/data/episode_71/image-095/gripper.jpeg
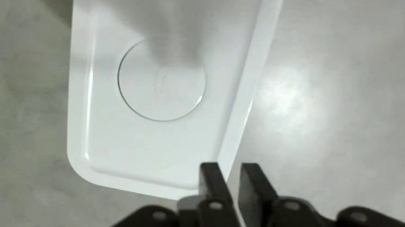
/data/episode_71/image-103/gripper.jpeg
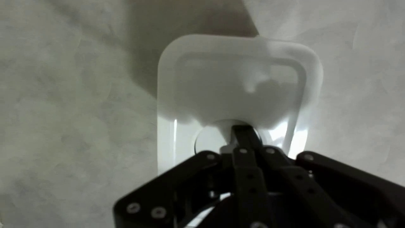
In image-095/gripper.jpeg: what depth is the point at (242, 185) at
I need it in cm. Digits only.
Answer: 16.8
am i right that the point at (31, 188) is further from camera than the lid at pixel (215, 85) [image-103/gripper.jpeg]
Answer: Yes
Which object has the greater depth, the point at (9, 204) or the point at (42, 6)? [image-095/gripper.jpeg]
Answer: point at (9, 204)
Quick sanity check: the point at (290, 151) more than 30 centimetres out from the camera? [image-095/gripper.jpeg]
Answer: Yes
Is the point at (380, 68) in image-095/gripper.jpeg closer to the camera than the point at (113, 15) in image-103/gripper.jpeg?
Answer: No
